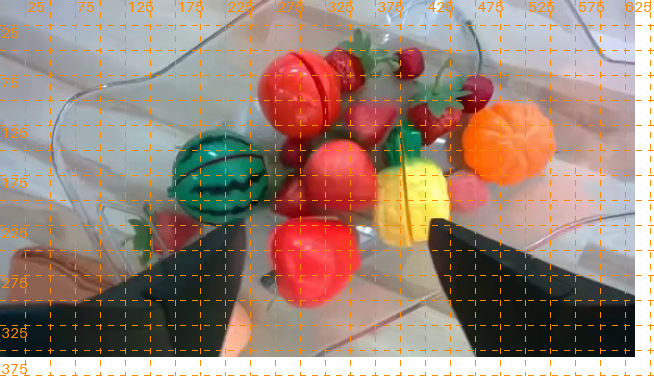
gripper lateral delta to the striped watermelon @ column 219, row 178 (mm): 68 left
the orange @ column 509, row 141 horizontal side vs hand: right
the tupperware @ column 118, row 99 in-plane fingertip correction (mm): 173 left; 23 up
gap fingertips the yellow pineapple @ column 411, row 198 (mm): 93
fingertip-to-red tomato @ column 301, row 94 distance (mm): 109
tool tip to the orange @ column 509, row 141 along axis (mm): 89
